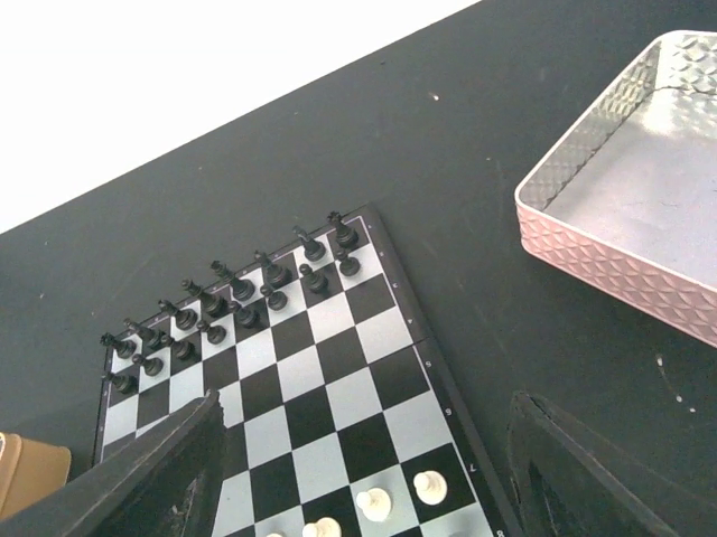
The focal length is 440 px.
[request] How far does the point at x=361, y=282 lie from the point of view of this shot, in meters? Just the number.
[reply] 0.323
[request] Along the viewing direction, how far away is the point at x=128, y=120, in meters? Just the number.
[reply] 0.612
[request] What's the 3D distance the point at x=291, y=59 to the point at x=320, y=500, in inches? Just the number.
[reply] 20.6
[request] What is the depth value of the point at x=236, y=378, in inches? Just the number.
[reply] 12.6
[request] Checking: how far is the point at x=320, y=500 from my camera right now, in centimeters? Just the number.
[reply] 24.7
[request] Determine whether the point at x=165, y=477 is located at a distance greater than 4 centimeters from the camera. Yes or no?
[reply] yes
